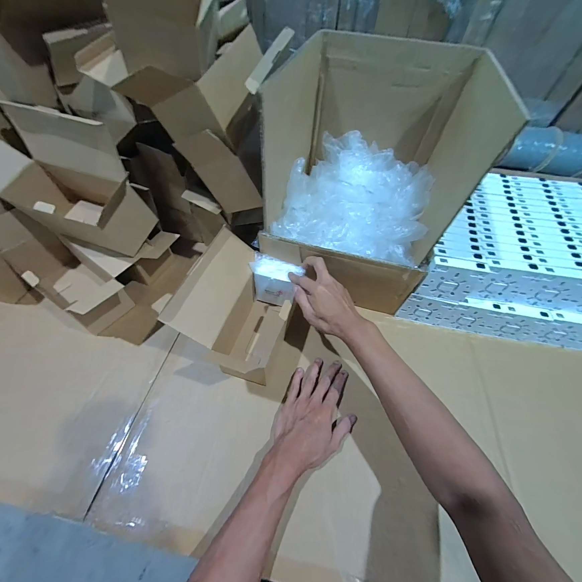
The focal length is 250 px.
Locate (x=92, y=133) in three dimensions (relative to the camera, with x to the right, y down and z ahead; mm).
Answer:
(-294, -234, 376)

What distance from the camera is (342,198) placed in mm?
515

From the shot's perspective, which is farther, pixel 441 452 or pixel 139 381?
pixel 139 381

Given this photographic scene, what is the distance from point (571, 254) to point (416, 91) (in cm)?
40.7

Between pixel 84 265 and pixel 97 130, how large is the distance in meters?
0.344

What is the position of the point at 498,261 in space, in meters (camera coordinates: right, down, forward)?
(0.355, -0.051, 0.432)

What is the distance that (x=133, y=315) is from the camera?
53.8 cm

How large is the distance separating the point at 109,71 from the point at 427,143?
58.1 centimetres

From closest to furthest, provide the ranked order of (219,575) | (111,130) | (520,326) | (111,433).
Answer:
1. (219,575)
2. (111,433)
3. (111,130)
4. (520,326)

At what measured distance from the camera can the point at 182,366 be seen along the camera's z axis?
1.541 ft

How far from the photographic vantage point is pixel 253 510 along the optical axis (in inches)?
12.44

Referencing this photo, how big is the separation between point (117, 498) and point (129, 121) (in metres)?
0.585

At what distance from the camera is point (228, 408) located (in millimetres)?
440

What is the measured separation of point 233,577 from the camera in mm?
280

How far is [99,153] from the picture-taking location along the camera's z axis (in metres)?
0.394

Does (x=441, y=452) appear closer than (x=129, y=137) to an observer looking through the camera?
Yes

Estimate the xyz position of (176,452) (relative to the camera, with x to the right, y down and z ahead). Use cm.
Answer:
(-18.0, 25.3, 39.7)

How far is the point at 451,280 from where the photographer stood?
1.444ft

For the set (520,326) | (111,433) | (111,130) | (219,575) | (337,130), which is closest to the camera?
(219,575)

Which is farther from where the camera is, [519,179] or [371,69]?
[519,179]

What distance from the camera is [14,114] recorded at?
1.375 feet

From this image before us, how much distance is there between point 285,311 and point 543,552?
38.1cm

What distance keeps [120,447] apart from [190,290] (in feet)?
0.859
